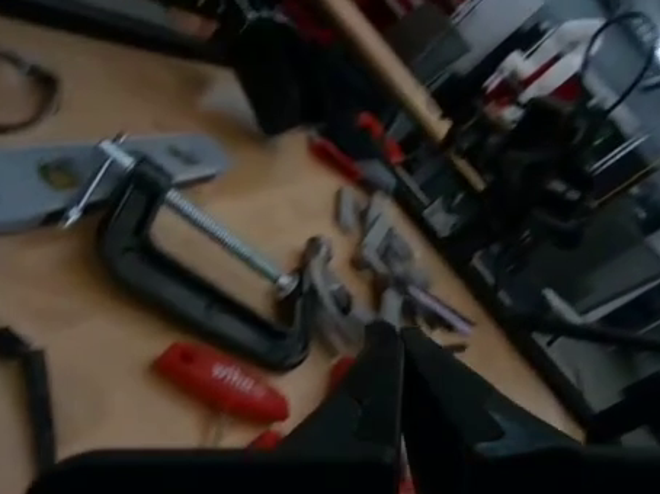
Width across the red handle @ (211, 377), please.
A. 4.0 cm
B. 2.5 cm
B
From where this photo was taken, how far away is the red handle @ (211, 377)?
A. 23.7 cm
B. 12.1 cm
A
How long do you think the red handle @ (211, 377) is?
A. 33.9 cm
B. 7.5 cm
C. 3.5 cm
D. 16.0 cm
B
